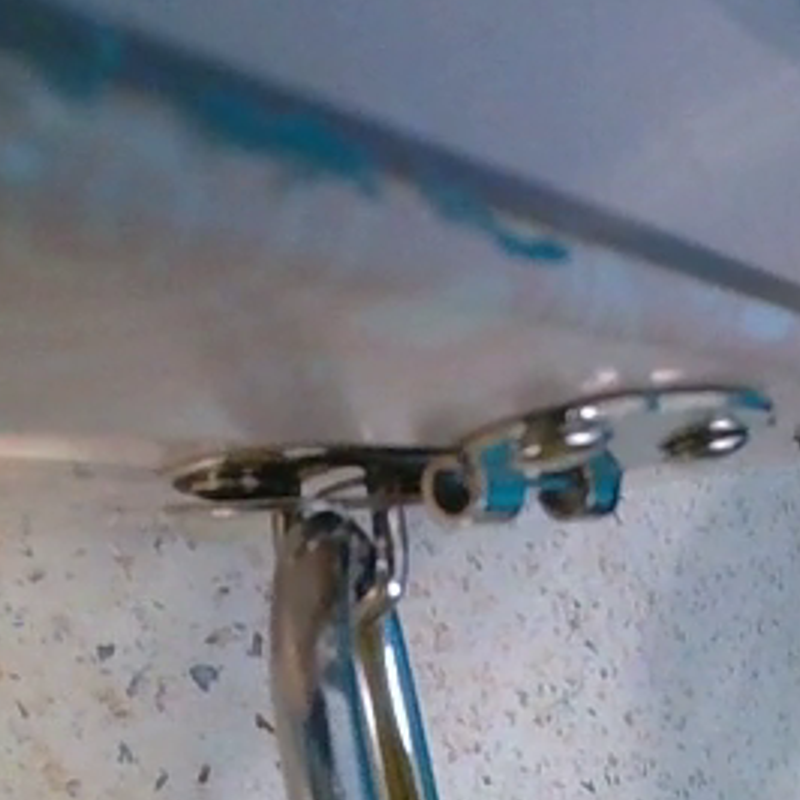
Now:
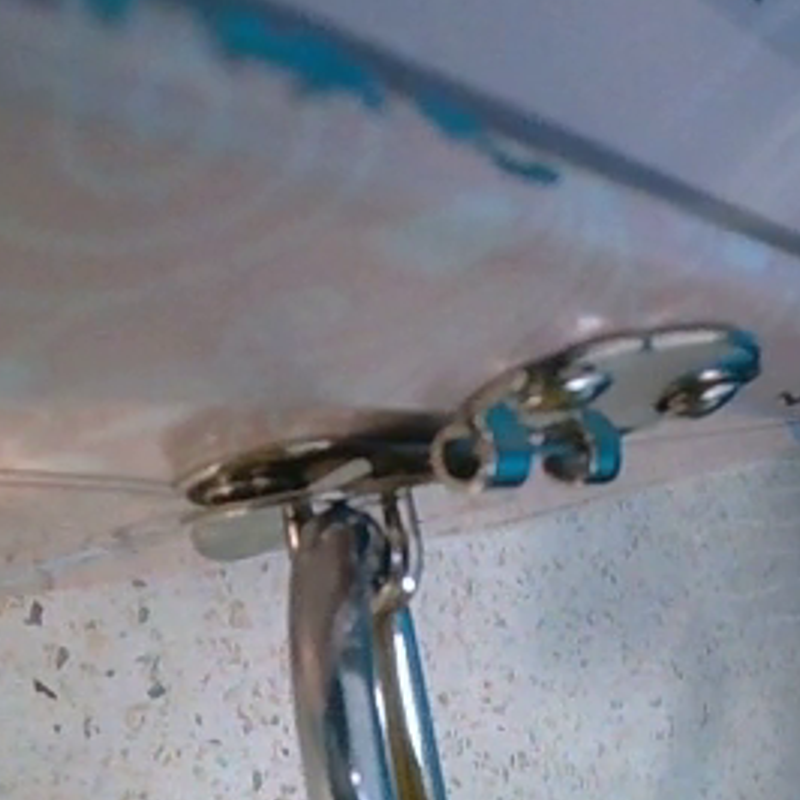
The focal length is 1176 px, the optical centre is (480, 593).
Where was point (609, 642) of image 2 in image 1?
[776, 651]
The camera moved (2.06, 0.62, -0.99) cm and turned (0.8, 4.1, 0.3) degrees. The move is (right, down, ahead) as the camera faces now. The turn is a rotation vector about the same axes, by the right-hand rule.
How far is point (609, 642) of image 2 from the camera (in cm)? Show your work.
In image 1: (776, 651)
Lens distortion: small
Corrected for the turn = (776, 651) rotated by (-0.8, -4.1, -0.3) degrees = (688, 665)
Parallax in x = 688 - 609 = 79 px
Pixels from centre = 688 - 480 = 208 px
Depth = (focal length * move right - pixels from centre * move ahead) / parallax = (1176 * 2.06 - 208 * (-0.99)) / 79 = (2422.56 - (-205.92)) / 79 = 2628.48 / 79 = 33.3 cm
